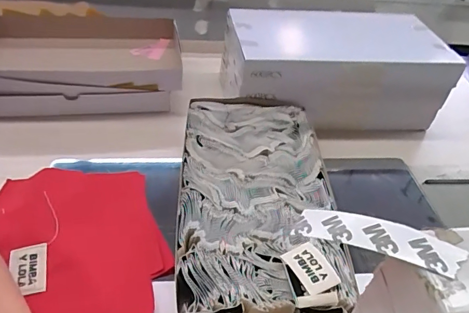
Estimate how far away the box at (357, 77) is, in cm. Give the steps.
Edges: (219, 66), (461, 75)
Real span ≈ 37.3 cm
Span in the image = √((461 − 219)² + (75 − 66)²) = 242 px
Focal length ≈ 410 px
Depth = focal length × real span / span in the image = 410 × 37.3 / 242 = 63.2 cm
